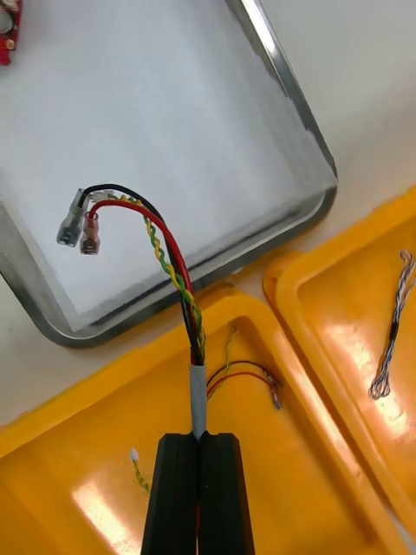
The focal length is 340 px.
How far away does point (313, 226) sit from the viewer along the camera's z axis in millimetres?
264

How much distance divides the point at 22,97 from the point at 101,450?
302 mm

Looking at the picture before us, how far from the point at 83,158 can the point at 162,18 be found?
0.121 meters

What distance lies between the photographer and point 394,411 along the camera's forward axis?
1.066ft

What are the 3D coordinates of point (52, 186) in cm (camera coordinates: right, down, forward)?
(-11.7, -7.2, 26.9)

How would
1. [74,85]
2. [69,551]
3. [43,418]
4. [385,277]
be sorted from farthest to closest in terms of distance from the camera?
[69,551] > [385,277] > [74,85] > [43,418]

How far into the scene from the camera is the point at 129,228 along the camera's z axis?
278 millimetres

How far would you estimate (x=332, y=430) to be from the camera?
0.822 feet

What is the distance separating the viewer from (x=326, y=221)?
29.4cm

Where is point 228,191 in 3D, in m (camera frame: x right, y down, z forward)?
(0.023, -0.070, 0.279)

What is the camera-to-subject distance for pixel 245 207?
28.2cm

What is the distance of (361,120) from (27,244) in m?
0.293

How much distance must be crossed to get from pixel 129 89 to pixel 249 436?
0.314 metres

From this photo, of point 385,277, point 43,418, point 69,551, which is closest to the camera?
point 43,418

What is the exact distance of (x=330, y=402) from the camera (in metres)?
0.251

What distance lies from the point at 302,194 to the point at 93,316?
199 millimetres

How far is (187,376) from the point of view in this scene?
30.3 cm

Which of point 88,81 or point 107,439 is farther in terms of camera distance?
point 107,439

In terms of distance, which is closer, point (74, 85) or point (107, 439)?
point (74, 85)

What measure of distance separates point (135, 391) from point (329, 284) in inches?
7.71

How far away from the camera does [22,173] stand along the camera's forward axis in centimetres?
26.7

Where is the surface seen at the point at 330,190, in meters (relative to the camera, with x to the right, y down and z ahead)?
(0.097, -0.065, 0.255)

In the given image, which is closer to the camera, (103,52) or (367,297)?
(103,52)
